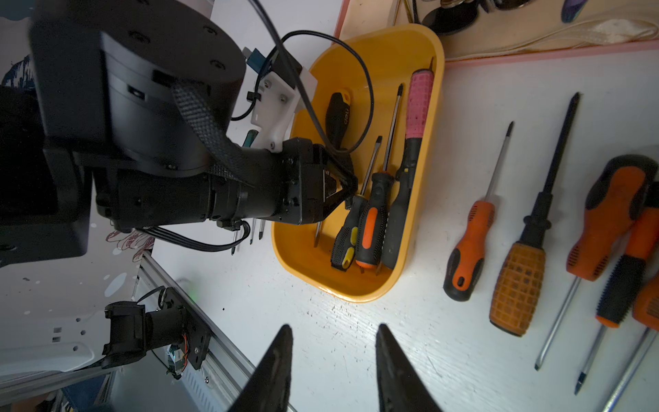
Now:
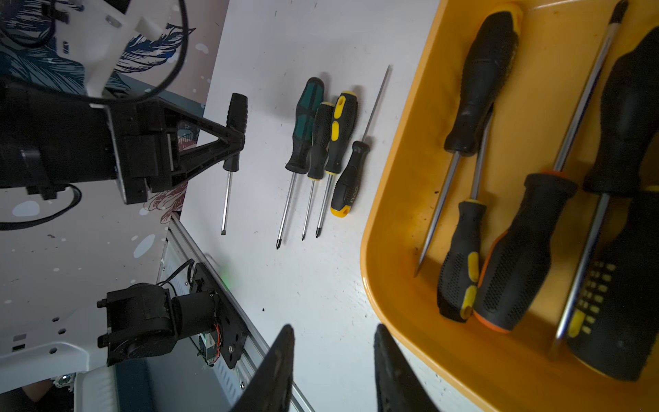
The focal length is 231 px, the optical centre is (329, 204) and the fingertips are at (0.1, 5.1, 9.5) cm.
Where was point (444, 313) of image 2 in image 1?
[334, 266]
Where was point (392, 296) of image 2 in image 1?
[298, 260]
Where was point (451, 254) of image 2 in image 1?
[343, 228]
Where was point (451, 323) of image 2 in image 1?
[338, 271]
